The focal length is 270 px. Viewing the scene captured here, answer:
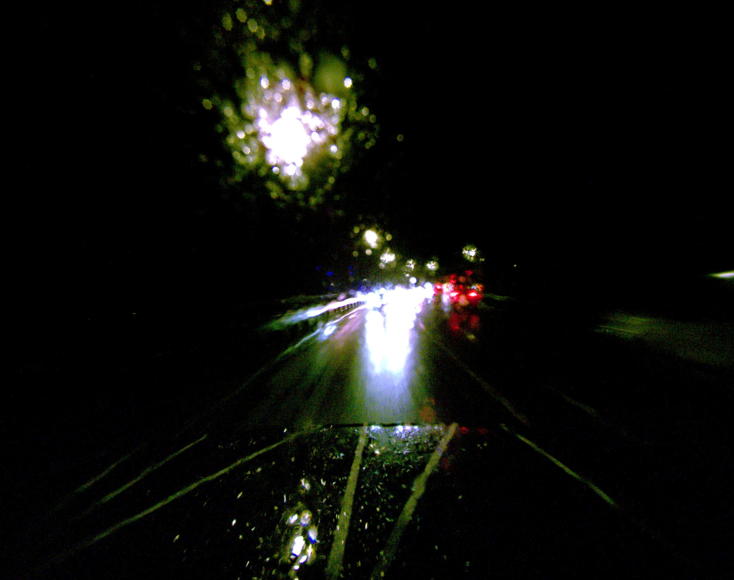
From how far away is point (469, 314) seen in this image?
1586 centimetres

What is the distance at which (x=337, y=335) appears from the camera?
30.8 ft

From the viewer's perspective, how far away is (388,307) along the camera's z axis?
18950mm

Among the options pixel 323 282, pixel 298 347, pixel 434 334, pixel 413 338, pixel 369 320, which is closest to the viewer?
pixel 298 347

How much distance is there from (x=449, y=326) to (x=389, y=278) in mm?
8905

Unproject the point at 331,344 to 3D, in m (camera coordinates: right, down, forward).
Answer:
(-1.08, 1.63, 7.99)

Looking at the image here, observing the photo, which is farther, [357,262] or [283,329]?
[357,262]

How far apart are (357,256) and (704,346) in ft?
115

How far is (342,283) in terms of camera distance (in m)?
36.1

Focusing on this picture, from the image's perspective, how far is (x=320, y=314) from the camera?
11747 mm

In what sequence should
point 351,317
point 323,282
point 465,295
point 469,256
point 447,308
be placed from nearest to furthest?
1. point 351,317
2. point 465,295
3. point 447,308
4. point 323,282
5. point 469,256

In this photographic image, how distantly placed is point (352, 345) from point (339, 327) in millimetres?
3481

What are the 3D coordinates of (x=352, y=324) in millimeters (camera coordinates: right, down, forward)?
(-663, 1579, 12086)

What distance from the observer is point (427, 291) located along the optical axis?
67.2 meters

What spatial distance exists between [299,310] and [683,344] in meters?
16.5

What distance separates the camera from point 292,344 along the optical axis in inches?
301

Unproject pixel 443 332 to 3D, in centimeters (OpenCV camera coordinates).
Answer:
(265, 146, 922)

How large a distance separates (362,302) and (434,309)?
859 cm

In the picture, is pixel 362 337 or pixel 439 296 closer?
pixel 362 337

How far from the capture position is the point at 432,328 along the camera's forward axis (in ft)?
33.1

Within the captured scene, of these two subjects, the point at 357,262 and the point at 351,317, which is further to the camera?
the point at 357,262

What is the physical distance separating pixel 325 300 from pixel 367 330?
13.7 metres

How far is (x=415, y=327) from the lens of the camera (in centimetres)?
1044
